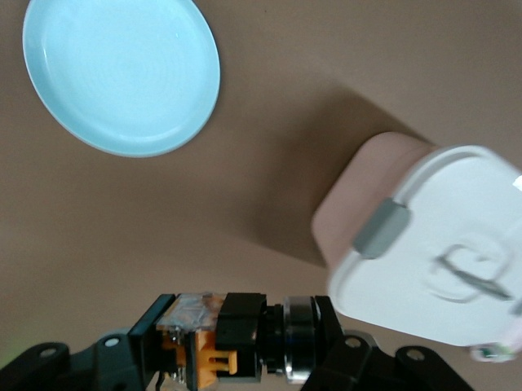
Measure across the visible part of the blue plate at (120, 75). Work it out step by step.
Actual size ≈ 18.5 cm
Opposite edges: (30, 78), (219, 78)
Apparent size = 219 - 30 = 189 px
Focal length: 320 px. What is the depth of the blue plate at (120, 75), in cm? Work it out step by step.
Depth = focal length × actual size / apparent size = 320 × 18.5 / 189 = 31.3 cm
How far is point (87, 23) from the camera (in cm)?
30.5
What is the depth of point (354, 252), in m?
0.337
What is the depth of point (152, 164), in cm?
39.2
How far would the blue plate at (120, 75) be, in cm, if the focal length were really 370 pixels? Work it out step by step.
Depth = focal length × actual size / apparent size = 370 × 18.5 / 189 = 36.2 cm
